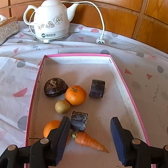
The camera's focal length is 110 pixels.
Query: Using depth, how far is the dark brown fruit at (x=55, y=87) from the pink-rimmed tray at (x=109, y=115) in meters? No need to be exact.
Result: 0.12 meters.
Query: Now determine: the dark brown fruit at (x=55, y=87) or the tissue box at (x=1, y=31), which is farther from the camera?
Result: The tissue box.
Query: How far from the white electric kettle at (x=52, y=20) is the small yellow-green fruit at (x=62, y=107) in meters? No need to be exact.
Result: 0.32 meters.
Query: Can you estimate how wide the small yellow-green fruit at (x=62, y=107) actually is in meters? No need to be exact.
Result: 0.03 meters.
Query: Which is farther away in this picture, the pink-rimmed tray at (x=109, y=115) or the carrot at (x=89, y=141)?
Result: The pink-rimmed tray.
